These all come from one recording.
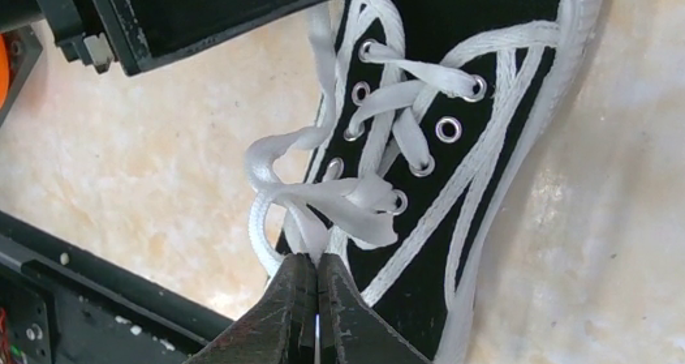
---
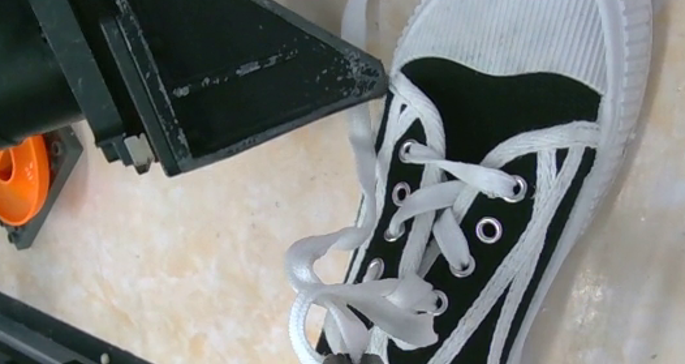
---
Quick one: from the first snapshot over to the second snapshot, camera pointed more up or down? up
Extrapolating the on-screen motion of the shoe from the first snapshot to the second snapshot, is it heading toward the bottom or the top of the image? the bottom
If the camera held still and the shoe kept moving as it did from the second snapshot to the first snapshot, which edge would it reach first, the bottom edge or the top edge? the top edge
